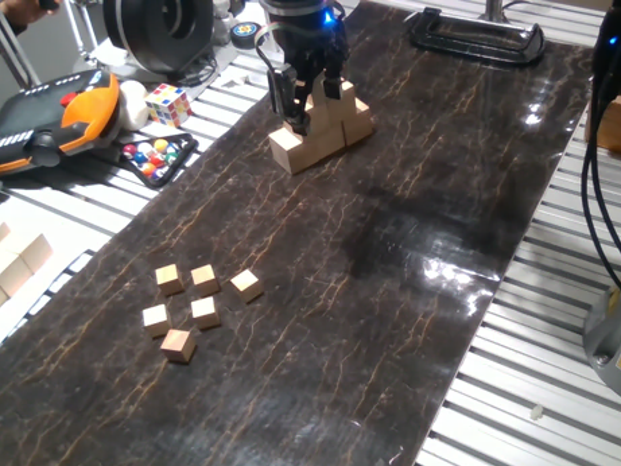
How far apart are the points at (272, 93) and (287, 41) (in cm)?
6.5
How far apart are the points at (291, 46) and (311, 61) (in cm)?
3.8
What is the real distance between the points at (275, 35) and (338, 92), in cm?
14.3
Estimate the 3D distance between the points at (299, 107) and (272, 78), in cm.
5.3
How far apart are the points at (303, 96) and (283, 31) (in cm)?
8.4
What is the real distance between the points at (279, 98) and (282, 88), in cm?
1.7
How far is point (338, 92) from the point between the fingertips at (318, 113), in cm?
4.4
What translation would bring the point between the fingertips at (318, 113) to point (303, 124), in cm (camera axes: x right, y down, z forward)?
-1.3, 2.3, -4.6
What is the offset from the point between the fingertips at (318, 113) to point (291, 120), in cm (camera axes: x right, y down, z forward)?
-2.8, 1.9, -5.1
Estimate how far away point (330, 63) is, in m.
0.799
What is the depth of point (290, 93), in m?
0.744
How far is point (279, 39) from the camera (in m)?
0.731
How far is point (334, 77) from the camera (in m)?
0.841
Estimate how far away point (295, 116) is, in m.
0.782
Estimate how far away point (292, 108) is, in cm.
76.0
